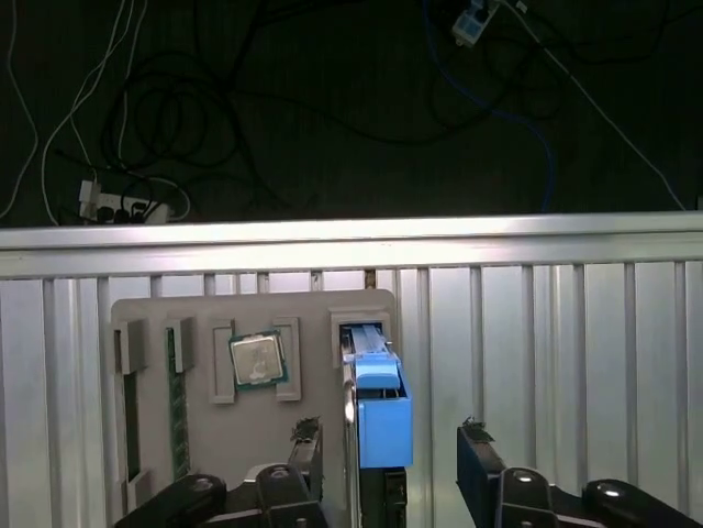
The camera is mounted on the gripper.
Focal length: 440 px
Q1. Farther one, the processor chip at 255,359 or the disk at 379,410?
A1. the processor chip

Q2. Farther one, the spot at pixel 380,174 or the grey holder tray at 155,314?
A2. the spot at pixel 380,174

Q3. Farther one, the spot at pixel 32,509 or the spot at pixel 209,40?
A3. the spot at pixel 209,40

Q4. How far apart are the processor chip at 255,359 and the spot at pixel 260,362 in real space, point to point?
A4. ~0.4 centimeters

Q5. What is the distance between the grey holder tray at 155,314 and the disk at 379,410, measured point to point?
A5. ~21.1 centimeters

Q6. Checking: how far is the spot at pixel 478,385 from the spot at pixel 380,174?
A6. ~86.6 centimeters

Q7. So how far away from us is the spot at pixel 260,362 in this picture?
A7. ~30.1 centimeters

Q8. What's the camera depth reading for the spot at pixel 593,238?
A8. ~32.6 centimeters

